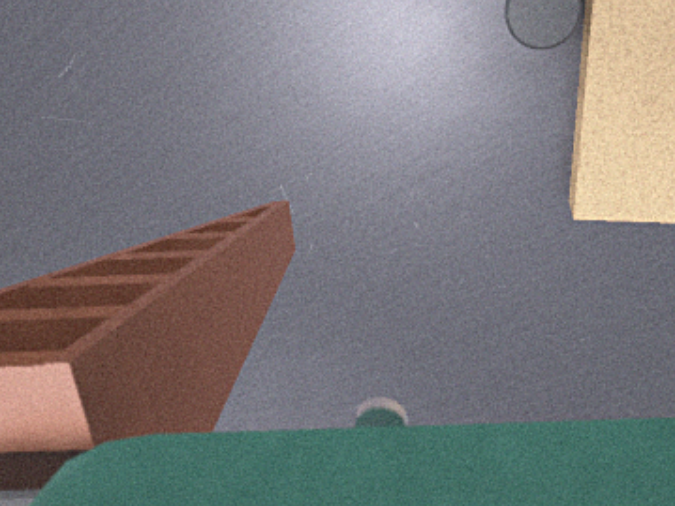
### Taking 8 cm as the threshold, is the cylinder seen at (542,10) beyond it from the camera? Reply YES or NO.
YES

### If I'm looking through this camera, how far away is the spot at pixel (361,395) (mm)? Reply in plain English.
The range from the camera to the spot at pixel (361,395) is 347 mm.

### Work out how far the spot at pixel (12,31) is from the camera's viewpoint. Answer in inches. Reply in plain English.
The distance between the lens and the spot at pixel (12,31) is 10.9 in.

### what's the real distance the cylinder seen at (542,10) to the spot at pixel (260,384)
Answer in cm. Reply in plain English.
A string stretched from the cylinder seen at (542,10) to the spot at pixel (260,384) would measure 29.1 cm.

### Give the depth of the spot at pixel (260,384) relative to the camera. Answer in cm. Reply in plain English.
Seen from the camera, the spot at pixel (260,384) lies at a depth of 36.7 cm.

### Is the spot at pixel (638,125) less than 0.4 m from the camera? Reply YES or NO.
YES

